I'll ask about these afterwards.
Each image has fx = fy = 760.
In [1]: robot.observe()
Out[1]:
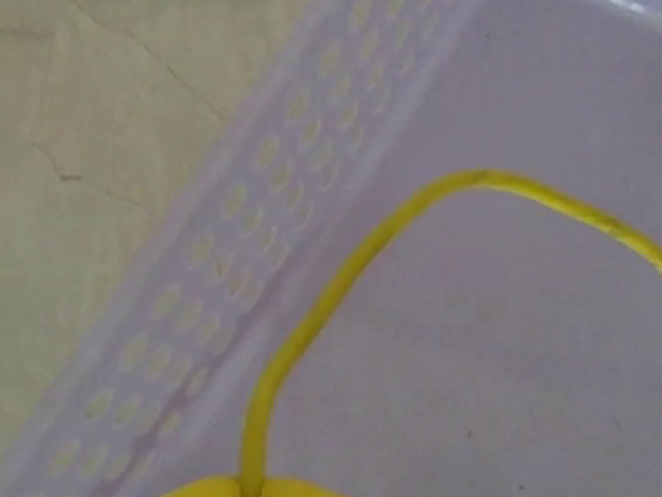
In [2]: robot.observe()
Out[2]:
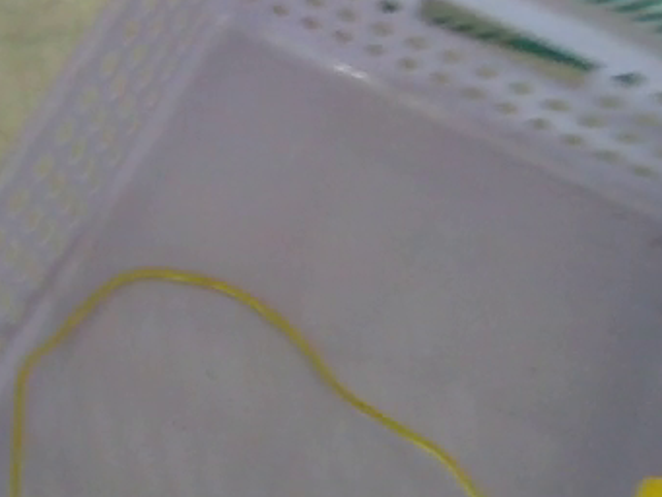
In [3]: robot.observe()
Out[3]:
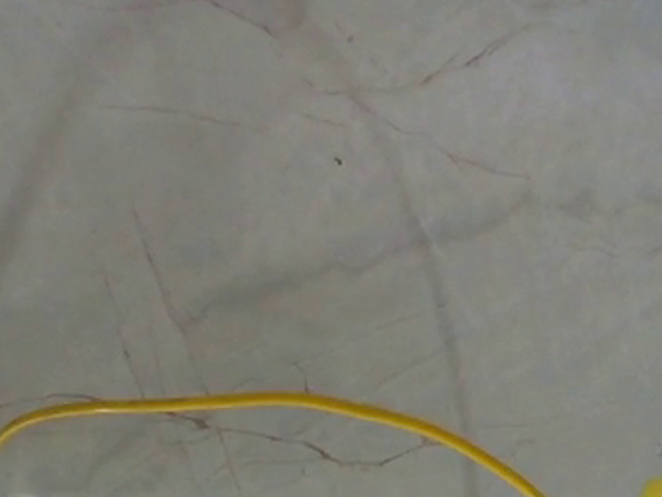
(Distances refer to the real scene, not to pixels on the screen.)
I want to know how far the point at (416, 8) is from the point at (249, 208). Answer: I get 4.5 centimetres.
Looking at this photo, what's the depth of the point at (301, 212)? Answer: 13.0 centimetres, roughly.
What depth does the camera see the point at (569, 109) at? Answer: Roughly 13.9 centimetres from the viewpoint.
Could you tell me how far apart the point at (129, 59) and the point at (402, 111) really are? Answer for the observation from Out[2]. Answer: My estimate is 12.5 centimetres.
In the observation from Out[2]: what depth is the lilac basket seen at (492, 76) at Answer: 31.0 centimetres or so.
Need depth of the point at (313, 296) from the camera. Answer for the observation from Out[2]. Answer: Somewhere near 31.0 centimetres.
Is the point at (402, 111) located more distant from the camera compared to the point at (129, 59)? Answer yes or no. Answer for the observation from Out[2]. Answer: Yes
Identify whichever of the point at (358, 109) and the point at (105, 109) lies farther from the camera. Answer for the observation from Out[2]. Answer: The point at (358, 109) is farther.
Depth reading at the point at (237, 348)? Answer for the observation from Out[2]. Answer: About 30.1 centimetres.
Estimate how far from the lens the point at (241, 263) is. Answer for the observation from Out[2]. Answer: 31.1 centimetres, roughly.
